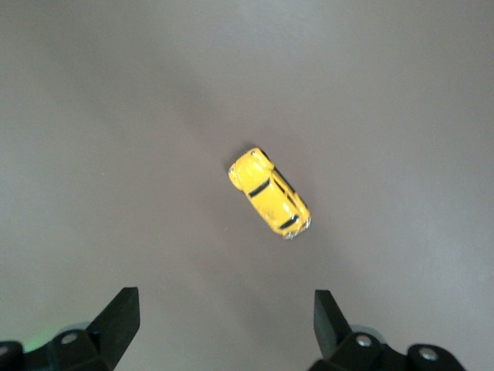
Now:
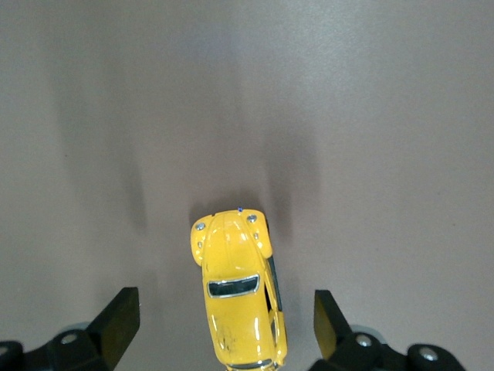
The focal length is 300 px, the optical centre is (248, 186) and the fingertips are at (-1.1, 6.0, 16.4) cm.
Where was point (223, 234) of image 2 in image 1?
[244, 168]
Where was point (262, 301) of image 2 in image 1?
[277, 189]
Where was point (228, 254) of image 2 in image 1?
[251, 176]
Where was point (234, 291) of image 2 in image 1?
[261, 190]
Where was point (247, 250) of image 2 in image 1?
[258, 169]
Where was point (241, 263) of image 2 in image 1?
[258, 176]
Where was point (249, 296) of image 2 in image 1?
[269, 188]
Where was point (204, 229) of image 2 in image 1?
[234, 170]
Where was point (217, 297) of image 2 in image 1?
[255, 197]
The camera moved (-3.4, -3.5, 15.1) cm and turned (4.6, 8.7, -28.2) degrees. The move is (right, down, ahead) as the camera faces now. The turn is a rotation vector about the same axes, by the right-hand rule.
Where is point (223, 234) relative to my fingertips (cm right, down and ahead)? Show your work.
In image 1: (244, 168)
Lens distortion: small
With the camera's turn undone = (244, 168) rotated by (-4.6, -8.7, 28.2) degrees = (203, 180)
Parallax in y = 180 - 234 = -54 px
Pixels from centre = 180 - 186 = -6 px
Depth = (focal length · move down - pixels from centre · move ahead) / parallax = (300 · (-3.5) - (-6) · 15.1) / (-54) = (-1050 - (-90.6)) / (-54) = -959.4 / (-54) = 17.8 cm
Right of the camera = (x - centre x) · depth / focal length = (223 - 248) · 17.8 / 300 = -1.5 cm
Down from the camera = (y - centre y) · depth / focal length = (234 - 186) · 17.8 / 300 = 2.8 cm
From the fingertips = (right, down, depth) - fingertips = (-1.5, 2.8, 17.8) - (-1.1, 6.0, 16.4) = (-0.4, -3.2, 1.4) cm
Would the fingertips close on that exact spot? no
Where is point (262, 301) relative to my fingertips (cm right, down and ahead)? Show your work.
In image 1: (277, 189)
Lens distortion: small
With the camera's turn undone = (277, 189) rotated by (-4.6, -8.7, 28.2) degrees = (222, 215)
Parallax in y = 215 - 301 = -86 px
Pixels from centre = 215 - 186 = 29 px
Depth = (focal length · move down - pixels from centre · move ahead) / parallax = (300 · (-3.5) - 29 · 15.1) / (-86) = (-1050 - 437.9) / (-86) = -1487.9 / (-86) = 17.3 cm
Right of the camera = (x - centre x) · depth / focal length = (262 - 248) · 17.3 / 300 = 0.8 cm
Down from the camera = (y - centre y) · depth / focal length = (301 - 186) · 17.3 / 300 = 6.6 cm
From the fingertips = (right, down, depth) - fingertips = (0.8, 6.6, 17.3) - (-1.1, 6.0, 16.4) = (1.9, 0.6, 0.9) cm
Would the fingertips close on that exact spot? maybe
